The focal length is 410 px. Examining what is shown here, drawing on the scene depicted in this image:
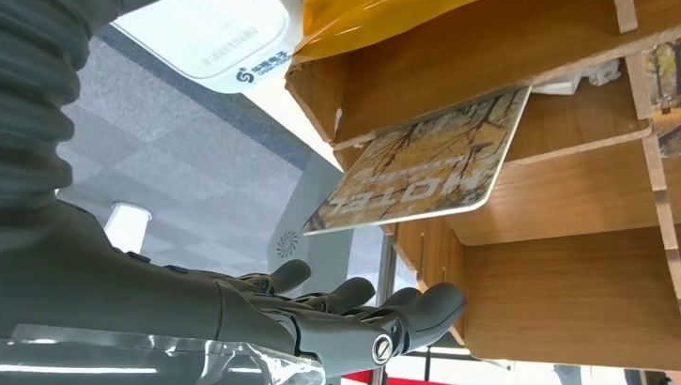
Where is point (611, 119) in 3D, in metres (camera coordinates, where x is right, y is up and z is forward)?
(0.080, 0.022, 0.119)

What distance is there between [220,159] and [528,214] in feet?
6.37

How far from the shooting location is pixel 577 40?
0.363ft

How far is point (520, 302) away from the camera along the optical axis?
0.677 feet

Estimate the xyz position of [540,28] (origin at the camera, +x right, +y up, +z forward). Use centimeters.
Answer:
(5.9, 4.8, 12.0)

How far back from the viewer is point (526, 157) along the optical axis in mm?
132

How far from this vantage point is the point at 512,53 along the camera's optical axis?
0.12 meters

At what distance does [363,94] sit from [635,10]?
8.9 cm

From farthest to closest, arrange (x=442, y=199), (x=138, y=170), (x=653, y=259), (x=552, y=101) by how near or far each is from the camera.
(x=138, y=170)
(x=653, y=259)
(x=552, y=101)
(x=442, y=199)

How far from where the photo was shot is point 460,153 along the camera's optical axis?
0.10 meters

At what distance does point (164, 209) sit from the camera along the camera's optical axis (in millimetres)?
2760

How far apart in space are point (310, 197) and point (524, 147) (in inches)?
48.77

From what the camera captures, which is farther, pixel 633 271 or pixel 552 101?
pixel 633 271

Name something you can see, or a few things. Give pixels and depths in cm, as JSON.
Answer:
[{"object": "glossy rounded room key card", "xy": [417, 161], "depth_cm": 11.4}]

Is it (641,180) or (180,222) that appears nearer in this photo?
(641,180)

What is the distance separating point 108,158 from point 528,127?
2.44m

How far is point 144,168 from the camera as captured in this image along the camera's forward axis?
224.4 cm

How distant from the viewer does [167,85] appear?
1.56 metres
